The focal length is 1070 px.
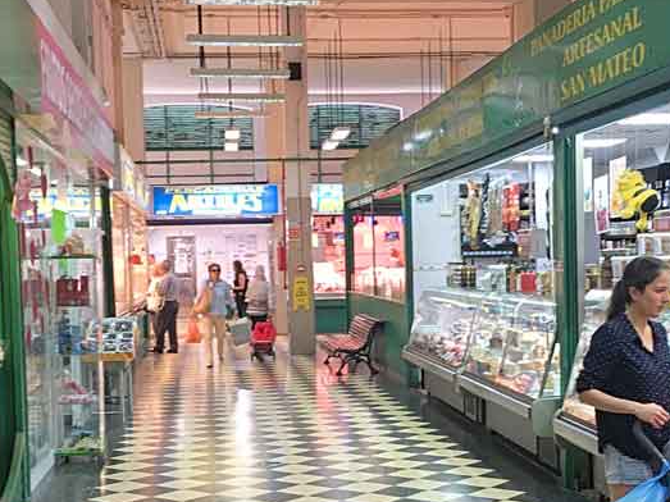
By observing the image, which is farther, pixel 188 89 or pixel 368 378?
pixel 188 89

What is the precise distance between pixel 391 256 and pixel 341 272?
611 centimetres

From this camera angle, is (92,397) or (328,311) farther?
(328,311)

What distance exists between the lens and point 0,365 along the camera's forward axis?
5.93 metres

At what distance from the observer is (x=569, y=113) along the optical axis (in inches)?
266

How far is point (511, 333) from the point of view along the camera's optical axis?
331 inches

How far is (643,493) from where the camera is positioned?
3.68 meters

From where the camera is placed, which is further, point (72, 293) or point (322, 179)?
point (322, 179)

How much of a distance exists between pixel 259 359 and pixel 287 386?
3.75 m

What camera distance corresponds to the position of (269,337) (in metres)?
17.0

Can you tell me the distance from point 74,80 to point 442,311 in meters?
4.39

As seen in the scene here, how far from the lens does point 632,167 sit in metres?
7.30

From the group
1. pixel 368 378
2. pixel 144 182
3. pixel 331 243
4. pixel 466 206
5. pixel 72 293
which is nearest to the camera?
pixel 72 293

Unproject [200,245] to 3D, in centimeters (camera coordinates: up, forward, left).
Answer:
(14, 2849, 354)

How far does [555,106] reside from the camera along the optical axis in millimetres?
6963

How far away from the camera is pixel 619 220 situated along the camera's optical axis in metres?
6.80

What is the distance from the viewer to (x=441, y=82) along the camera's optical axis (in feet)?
78.5

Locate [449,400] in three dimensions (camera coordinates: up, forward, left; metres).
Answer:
(-1.47, 10.45, -1.12)

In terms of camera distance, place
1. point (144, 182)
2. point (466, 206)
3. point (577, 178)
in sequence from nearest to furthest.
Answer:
1. point (577, 178)
2. point (466, 206)
3. point (144, 182)

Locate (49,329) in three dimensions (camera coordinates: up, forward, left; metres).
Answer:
(-0.58, 7.85, 2.08)

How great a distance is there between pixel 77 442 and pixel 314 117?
18.5 m

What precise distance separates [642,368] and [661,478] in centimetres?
44

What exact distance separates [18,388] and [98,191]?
574cm
